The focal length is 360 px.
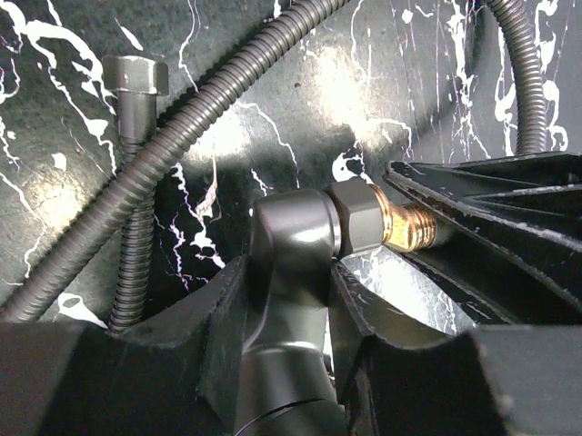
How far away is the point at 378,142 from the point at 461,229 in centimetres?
9.2

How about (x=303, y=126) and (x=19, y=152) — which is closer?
(x=19, y=152)

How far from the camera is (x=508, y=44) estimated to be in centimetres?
20.8

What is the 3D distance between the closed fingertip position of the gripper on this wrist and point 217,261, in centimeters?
5.5

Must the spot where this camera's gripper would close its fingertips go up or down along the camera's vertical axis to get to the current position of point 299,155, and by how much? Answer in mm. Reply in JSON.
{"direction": "up", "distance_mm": 55}

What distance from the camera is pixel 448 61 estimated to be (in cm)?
21.3

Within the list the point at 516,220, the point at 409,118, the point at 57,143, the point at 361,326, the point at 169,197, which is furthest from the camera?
the point at 409,118

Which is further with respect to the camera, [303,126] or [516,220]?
[303,126]

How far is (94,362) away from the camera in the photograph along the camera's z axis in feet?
0.12

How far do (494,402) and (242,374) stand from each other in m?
0.12

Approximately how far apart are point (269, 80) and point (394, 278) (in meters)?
0.15

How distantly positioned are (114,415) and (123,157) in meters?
0.13

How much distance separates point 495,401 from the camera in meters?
0.04

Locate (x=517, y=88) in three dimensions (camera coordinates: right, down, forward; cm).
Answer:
(13.6, -8.0, 21.2)

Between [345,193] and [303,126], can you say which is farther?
[303,126]

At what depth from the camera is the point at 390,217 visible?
13.0 cm

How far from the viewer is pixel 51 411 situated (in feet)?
0.10

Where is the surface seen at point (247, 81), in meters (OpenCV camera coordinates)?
(-0.019, -0.061, 0.154)

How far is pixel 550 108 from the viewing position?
10.30 inches

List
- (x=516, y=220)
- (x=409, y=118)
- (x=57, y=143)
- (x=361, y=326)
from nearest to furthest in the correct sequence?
(x=361, y=326) → (x=516, y=220) → (x=57, y=143) → (x=409, y=118)

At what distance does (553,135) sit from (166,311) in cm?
31.0

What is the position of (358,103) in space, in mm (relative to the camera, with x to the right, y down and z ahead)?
(37, -66, 196)

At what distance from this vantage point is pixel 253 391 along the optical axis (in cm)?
13.0

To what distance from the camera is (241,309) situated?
0.393 feet

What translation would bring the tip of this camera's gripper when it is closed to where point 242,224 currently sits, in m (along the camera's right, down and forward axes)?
(-0.025, -0.017, 0.039)

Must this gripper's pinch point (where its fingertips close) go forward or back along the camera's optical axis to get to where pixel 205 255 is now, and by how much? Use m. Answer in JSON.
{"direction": "forward", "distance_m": 0.036}

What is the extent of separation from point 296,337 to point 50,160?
125 mm
